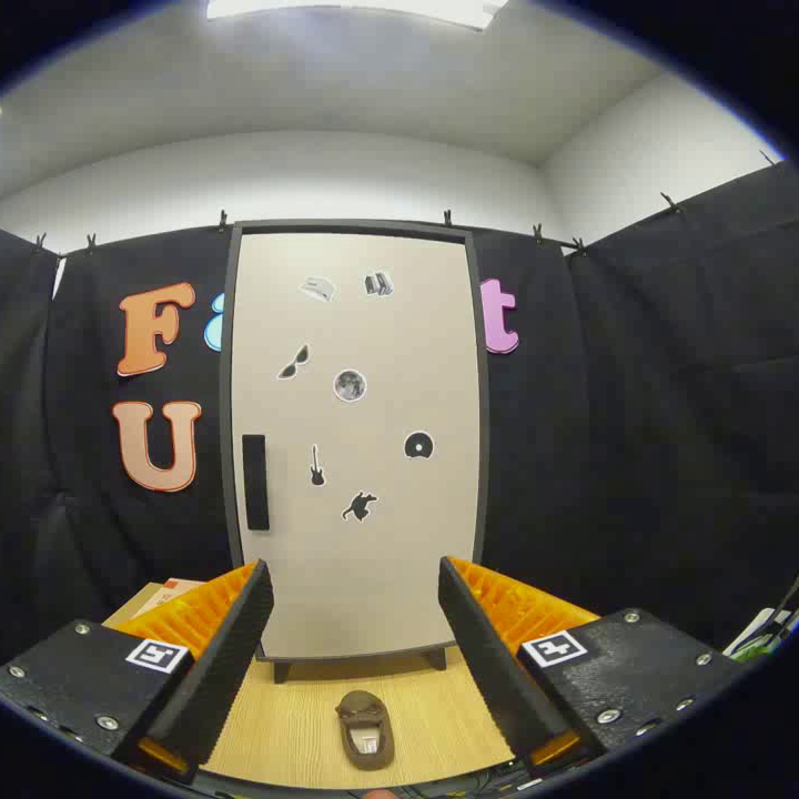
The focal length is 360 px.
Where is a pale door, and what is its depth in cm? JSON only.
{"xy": [396, 555], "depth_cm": 47.5}
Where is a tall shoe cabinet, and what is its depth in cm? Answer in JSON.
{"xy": [357, 444], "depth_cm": 46.5}
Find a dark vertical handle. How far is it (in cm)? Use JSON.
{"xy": [255, 482], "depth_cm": 44.6}
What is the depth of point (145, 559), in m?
0.959
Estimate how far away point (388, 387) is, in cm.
46.9
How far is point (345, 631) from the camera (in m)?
0.476
